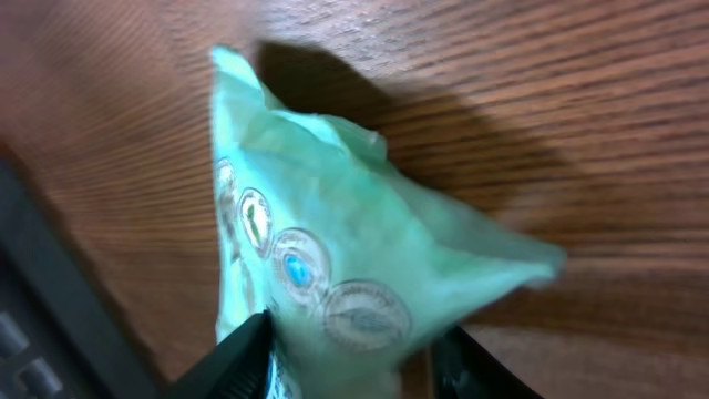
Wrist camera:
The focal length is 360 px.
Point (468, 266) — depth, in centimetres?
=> I'd say 6.7 centimetres.
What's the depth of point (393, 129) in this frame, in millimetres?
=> About 87 millimetres.
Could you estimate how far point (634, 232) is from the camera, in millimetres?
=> About 70 millimetres from the camera.
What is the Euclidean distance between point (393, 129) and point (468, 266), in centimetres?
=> Close to 3.7 centimetres.
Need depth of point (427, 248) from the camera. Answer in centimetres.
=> Depth: 6.7 centimetres.
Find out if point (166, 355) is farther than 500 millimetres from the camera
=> No.
